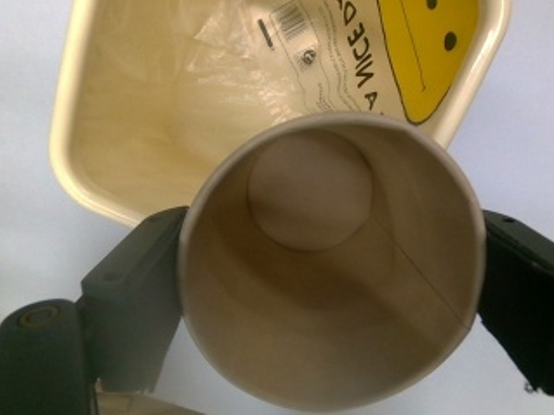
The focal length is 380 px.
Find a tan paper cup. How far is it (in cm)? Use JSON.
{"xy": [330, 245], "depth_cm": 16.2}
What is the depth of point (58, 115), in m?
0.155
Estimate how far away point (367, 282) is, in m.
0.118
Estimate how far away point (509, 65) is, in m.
0.285
